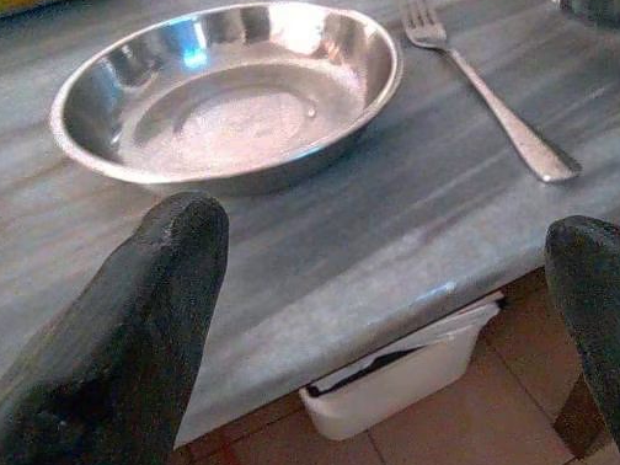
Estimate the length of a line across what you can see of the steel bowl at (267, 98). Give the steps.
Real span ≈ 15.0 cm
Edge pixels: (55, 98), (389, 98)
Apparent span = 389 − 55 = 334 px
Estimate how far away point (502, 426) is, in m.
0.833
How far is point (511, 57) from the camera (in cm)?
27.8
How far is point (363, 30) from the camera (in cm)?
25.9
